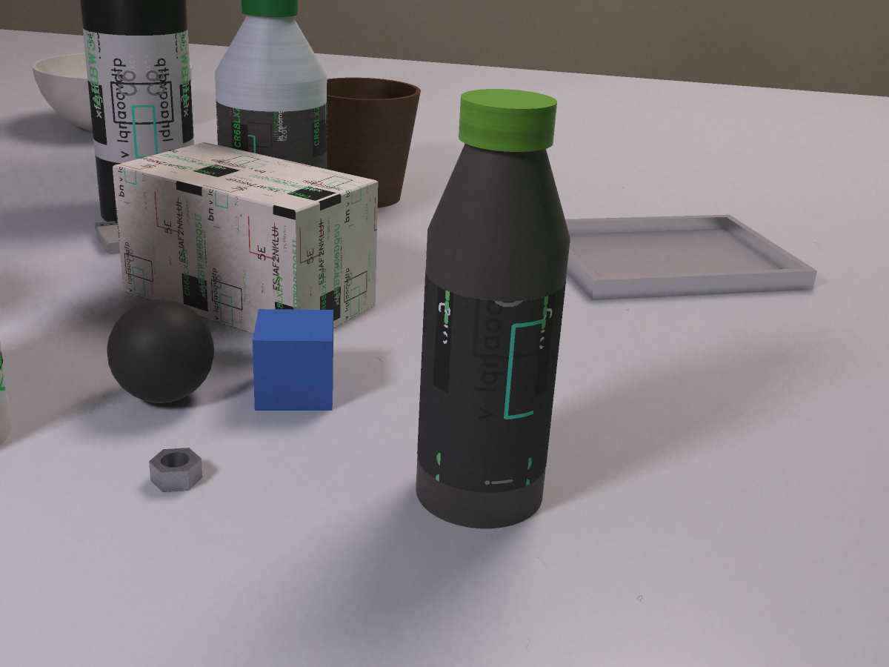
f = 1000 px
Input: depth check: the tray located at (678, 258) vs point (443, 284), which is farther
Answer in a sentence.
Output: The tray located at (678, 258) is further.
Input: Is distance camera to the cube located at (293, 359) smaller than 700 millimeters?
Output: yes
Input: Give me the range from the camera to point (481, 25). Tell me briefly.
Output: Somewhere near 2745 millimeters.
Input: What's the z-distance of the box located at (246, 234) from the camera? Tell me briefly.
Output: About 466 millimeters.
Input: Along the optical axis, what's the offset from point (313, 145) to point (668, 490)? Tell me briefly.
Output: About -177 millimeters.
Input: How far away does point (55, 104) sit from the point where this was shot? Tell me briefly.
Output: 799 millimeters or so.
